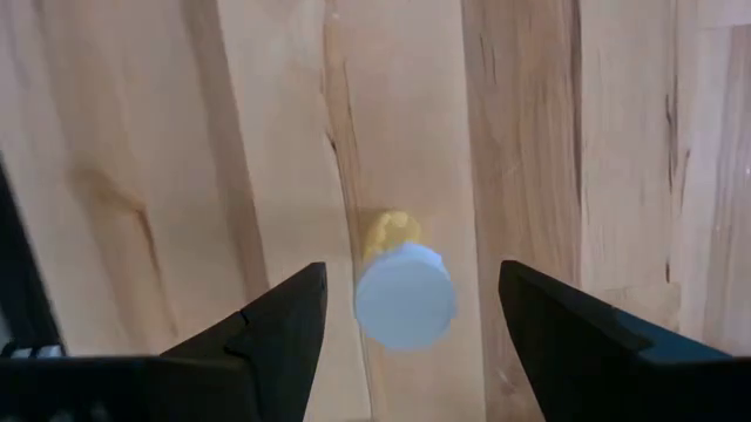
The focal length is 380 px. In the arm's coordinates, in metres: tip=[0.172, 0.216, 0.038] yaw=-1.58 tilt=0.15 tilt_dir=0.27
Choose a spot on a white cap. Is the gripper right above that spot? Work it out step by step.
White cap: at (403, 287)
Where the gripper would land: (419, 276)
Error right in the picture ~ -0.005 m
Error up in the picture ~ 0.002 m
Picture right, in the arm's axes = (cos(yaw), sin(yaw)) = (cos(-1.58), sin(-1.58)) = (-0.009, -1.000)
Picture up, in the arm's axes = (-sin(yaw), cos(yaw)) = (1.000, -0.009)
Move = error right * picture right + error up * picture up = -0.005 * (-0.009, -1.000) + 0.002 * (1.000, -0.009) = (0.002, 0.005) m
Target = tip + move = (0.172, 0.216) + (0.002, 0.005) = (0.174, 0.221) m
Distance to move = sqrt(0.002**2 + 0.005**2) = 0.005 m
Lined up (within 0.02 m)? 0.005 < 0.02, so yes
